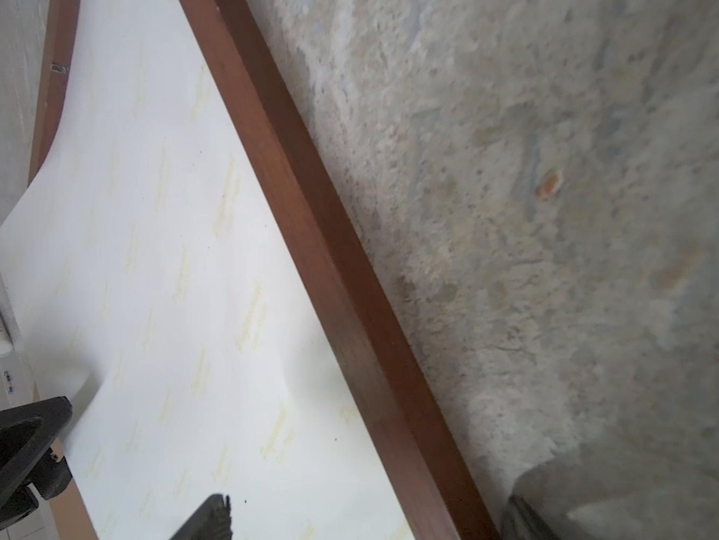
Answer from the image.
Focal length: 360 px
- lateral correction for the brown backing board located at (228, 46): left 46 mm
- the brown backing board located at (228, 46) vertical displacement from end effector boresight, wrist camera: up 107 mm
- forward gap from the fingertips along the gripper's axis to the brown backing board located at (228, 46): 86 mm
